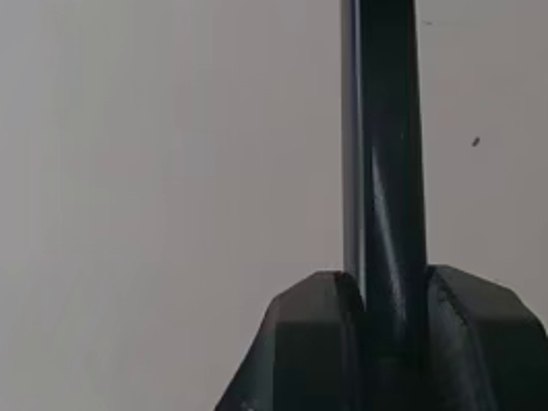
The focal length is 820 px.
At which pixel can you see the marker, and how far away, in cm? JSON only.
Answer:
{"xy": [383, 127], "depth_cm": 9.8}

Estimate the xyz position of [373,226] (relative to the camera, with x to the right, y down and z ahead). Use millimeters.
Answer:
(12, 2, 95)

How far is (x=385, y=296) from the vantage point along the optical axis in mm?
93

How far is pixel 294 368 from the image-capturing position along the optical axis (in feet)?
0.234

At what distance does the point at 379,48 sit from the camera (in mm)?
100

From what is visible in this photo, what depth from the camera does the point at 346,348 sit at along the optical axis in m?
0.074

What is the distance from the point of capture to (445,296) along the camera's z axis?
84 mm

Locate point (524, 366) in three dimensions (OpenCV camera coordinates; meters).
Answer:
(0.022, 0.014, 0.070)

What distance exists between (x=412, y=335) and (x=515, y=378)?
0.023 m

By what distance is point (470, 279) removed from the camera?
0.087 m

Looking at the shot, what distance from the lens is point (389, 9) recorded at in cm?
10.1

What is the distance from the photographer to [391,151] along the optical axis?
0.320 feet
